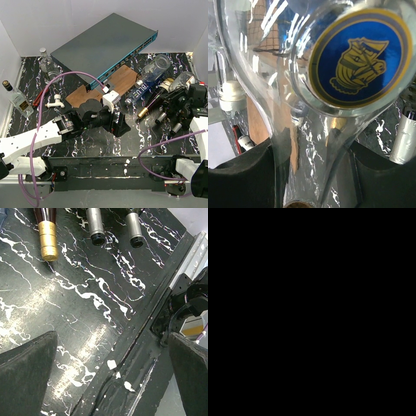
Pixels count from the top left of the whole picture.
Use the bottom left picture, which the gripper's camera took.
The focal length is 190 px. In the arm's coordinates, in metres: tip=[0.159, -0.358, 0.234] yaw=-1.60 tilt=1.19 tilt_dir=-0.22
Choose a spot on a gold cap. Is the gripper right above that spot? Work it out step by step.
Gold cap: pixel (48, 238)
Where the gripper would land: (62, 352)
Error right in the picture: about -0.049 m
Error up in the picture: about 0.188 m
Picture right, in the arm's axes = (cos(yaw), sin(yaw)) = (cos(-1.60), sin(-1.60)) = (-0.029, -1.000)
Picture up, in the arm's axes = (-sin(yaw), cos(yaw)) = (1.000, -0.029)
Move = error right * picture right + error up * picture up = -0.049 * (-0.029, -1.000) + 0.188 * (1.000, -0.029) = (0.189, 0.044) m
Target = tip + move = (0.159, -0.358) + (0.189, 0.044) = (0.348, -0.314) m
Length of the move = sqrt(0.189^2 + 0.044^2) = 0.194 m
Lined up (within 0.02 m)? 0.194 >= 0.02, so no
